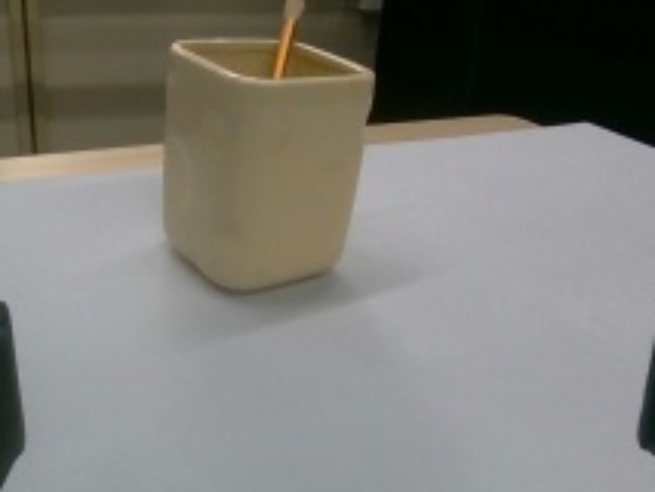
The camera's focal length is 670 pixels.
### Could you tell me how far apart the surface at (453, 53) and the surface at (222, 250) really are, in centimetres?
135.1

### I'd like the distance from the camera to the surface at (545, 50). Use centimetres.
139.6

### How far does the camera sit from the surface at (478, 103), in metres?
1.598

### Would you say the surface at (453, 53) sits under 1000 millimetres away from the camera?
No

